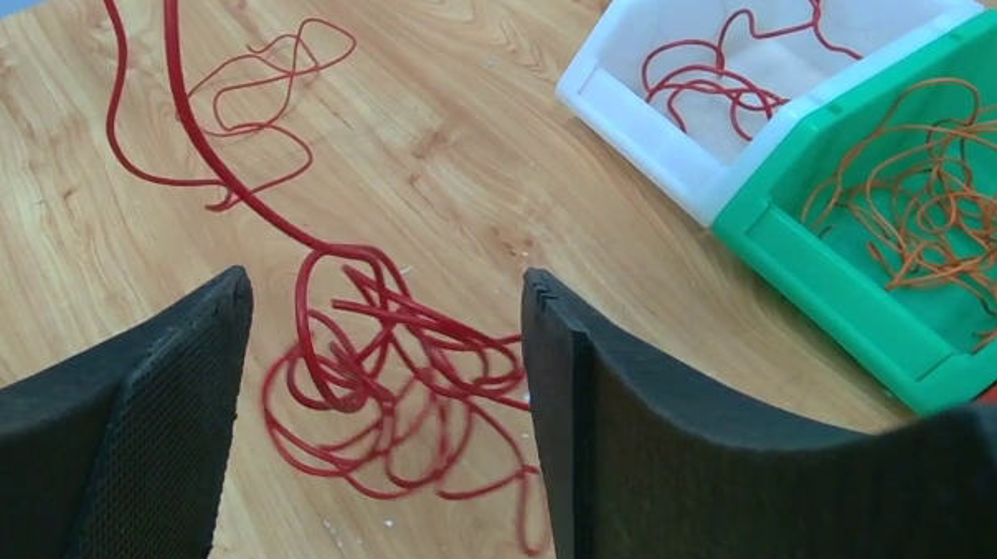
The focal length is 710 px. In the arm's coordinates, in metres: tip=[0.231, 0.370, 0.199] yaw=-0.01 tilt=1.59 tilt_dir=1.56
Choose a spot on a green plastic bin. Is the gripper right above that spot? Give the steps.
Green plastic bin: at (905, 328)
Spot straight below the gripper: (426, 546)
Offset right in the picture ≈ 0.198 m
Offset up in the picture ≈ 0.068 m
Picture right, in the arm's axes = (cos(yaw), sin(yaw)) = (cos(-0.01), sin(-0.01)) = (1.000, -0.010)
Picture up, in the arm's axes = (-sin(yaw), cos(yaw)) = (0.010, 1.000)
Move = offset right * picture right + offset up * picture up = 0.198 * (1.000, -0.010) + 0.068 * (0.010, 1.000) = (0.199, 0.066) m
New position = tip + move = (0.231, 0.370) + (0.199, 0.066) = (0.430, 0.436) m
Length of the move = sqrt(0.199^2 + 0.066^2) = 0.210 m
Lined up (within 0.02 m)? 0.210 >= 0.02, so no
